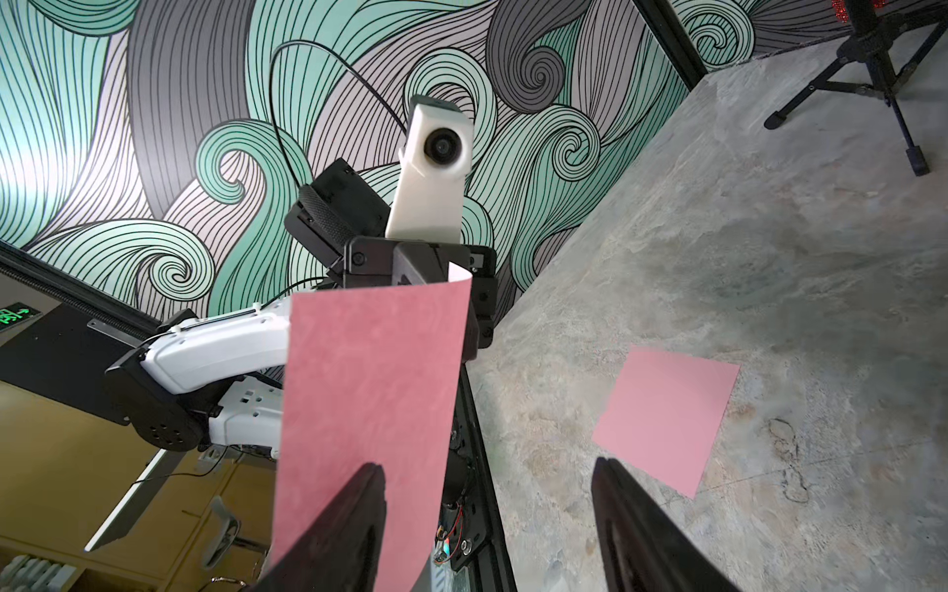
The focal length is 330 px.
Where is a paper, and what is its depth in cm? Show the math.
Location: (659, 422)
Edges: (642, 470), (683, 355)
Size in the image = √((683 − 642)² + (470 − 355)²) = 122 px
Physical size ≈ 11.7 cm
Distance = focal length × physical size ÷ size in the image = 330 × 11.7 ÷ 122 = 31.6 cm
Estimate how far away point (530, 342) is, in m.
0.584
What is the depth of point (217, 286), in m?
0.645
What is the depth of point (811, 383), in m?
0.254
